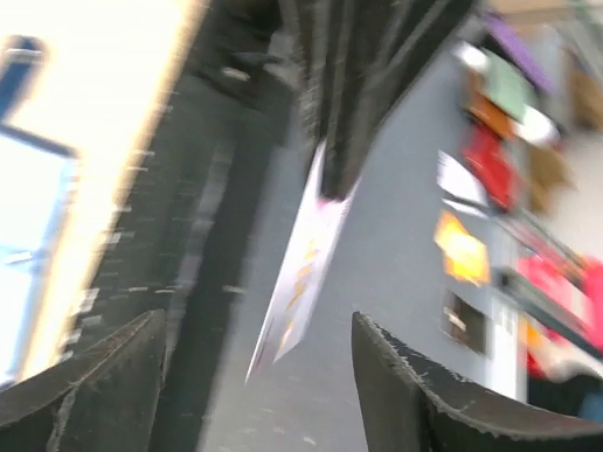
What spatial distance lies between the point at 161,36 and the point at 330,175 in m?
0.294

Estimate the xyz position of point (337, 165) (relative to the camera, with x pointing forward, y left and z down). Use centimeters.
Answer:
(13.8, -1.1, -1.8)

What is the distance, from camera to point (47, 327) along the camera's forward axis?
26.6 cm

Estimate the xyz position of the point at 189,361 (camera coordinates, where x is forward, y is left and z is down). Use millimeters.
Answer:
(316, 79, 96)

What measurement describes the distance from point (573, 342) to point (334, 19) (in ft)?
2.637

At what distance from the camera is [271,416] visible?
0.352m

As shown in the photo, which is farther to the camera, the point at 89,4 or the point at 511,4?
the point at 511,4

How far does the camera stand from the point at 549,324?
2.305 feet

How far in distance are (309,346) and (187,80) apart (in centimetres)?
24.6

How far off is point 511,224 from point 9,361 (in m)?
0.666

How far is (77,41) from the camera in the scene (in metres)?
0.320

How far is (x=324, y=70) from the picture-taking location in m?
0.125

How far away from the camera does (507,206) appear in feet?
2.254

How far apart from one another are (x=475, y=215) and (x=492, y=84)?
7.62 inches

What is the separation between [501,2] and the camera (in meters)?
0.698

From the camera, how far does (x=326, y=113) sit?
0.430 feet

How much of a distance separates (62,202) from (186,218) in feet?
0.286

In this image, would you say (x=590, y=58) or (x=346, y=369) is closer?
(x=346, y=369)

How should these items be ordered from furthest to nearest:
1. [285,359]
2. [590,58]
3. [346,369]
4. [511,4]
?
[590,58]
[511,4]
[346,369]
[285,359]

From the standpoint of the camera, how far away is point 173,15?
1.252 feet

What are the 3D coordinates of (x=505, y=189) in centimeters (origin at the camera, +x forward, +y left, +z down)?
(68.3, -30.0, -5.3)

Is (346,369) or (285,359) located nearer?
(285,359)

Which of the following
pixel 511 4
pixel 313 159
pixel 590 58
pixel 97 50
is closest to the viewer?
pixel 313 159
